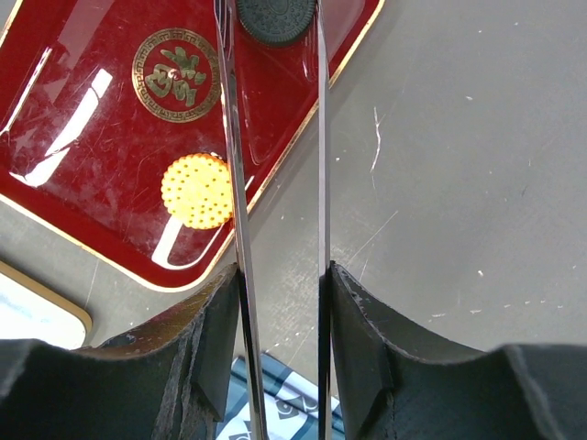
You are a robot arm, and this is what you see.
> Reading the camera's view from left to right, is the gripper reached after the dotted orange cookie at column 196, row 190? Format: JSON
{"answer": "yes"}
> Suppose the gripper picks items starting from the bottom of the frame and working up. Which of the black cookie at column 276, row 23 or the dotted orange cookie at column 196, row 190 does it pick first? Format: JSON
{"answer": "the dotted orange cookie"}
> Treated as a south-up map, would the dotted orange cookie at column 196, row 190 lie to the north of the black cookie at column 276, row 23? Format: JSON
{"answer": "yes"}
